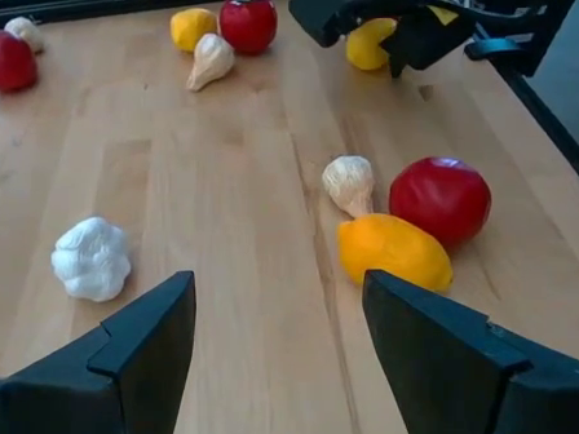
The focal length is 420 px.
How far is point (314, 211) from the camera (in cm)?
35.2
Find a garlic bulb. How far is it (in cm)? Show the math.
Pixel: (212, 52)
Edge pixels: (195, 60), (230, 68)
Apparent size = √((230 - 195)² + (68 - 60)²) = 36 px
Physical size ≈ 4.0 cm
Depth = focal length × physical size / apparent size = 420 × 4.0 / 36 = 46.7 cm
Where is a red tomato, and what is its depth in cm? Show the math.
Pixel: (438, 193)
Edge pixels: (402, 172), (483, 223)
Apparent size = √((483 - 402)² + (223 - 172)²) = 96 px
Physical size ≈ 6.4 cm
Depth = focal length × physical size / apparent size = 420 × 6.4 / 96 = 28.0 cm
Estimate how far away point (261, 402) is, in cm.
26.2
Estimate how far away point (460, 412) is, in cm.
6.6
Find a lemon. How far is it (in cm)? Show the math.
Pixel: (384, 244)
Edge pixels: (338, 246), (448, 256)
Apparent size = √((448 - 338)² + (256 - 246)²) = 110 px
Physical size ≈ 7.0 cm
Depth = focal length × physical size / apparent size = 420 × 7.0 / 110 = 26.7 cm
